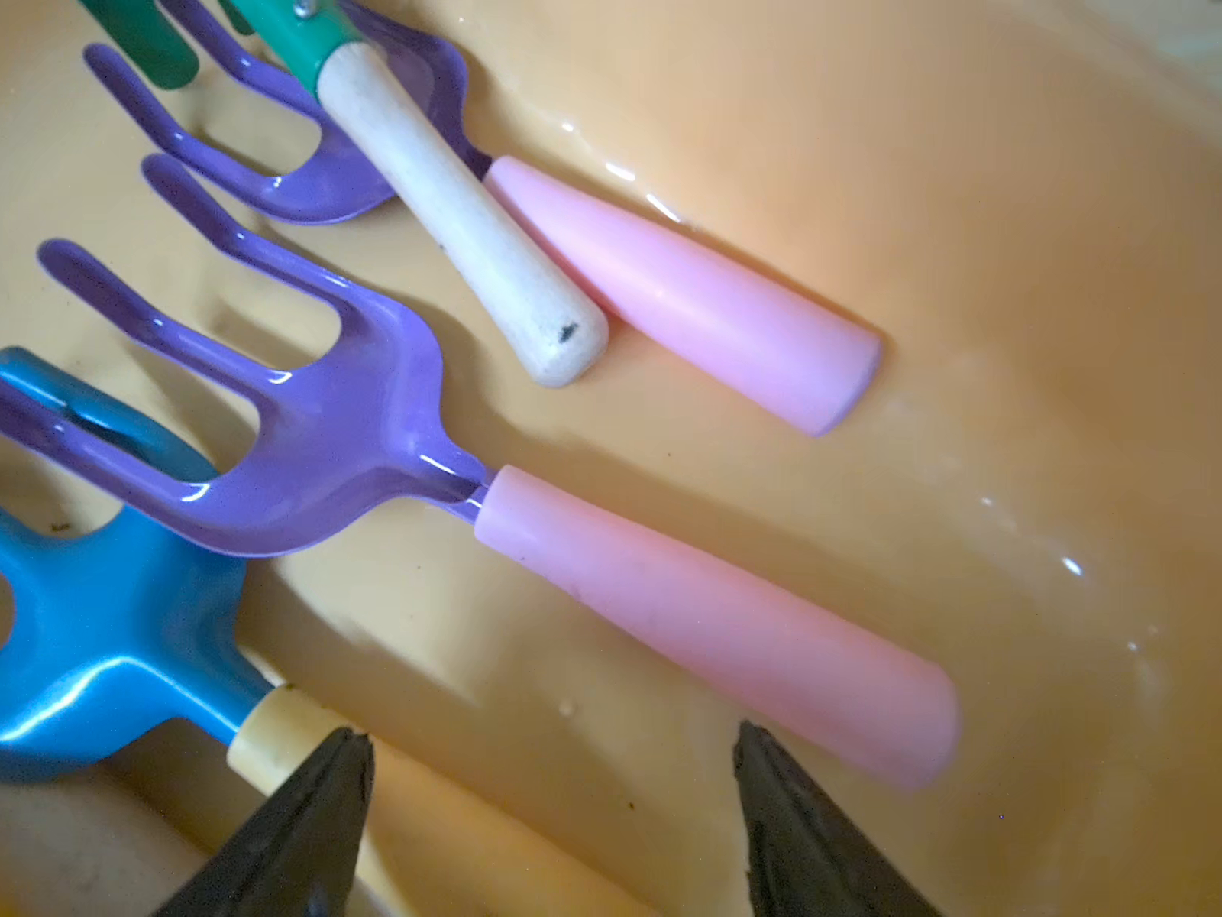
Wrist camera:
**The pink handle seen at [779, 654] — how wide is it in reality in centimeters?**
2.3

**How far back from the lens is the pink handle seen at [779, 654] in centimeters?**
10.5

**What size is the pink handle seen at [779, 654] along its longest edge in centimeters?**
10.5

